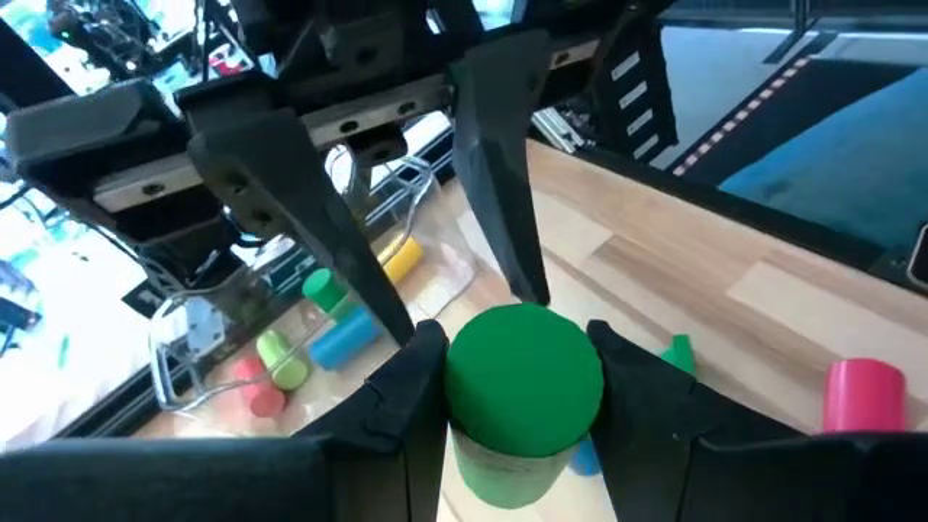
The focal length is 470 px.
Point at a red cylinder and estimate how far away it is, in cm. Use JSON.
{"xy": [864, 389], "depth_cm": 20.7}
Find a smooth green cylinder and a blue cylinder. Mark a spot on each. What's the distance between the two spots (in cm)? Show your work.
Smooth green cylinder: pixel (292, 374), depth ≈ 41.6 cm
Blue cylinder: pixel (353, 334), depth ≈ 40.1 cm
Offset in the image plane ≈ 7.0 cm
Depth offset = 41.6 − 40.1 = 1.5 cm
Total distance = √(offset in the image plane² + depth offset²) = √(7.0² + 1.5²) = 7.2 cm
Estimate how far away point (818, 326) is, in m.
0.260
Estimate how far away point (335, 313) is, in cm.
41.0
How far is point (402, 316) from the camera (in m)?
0.129
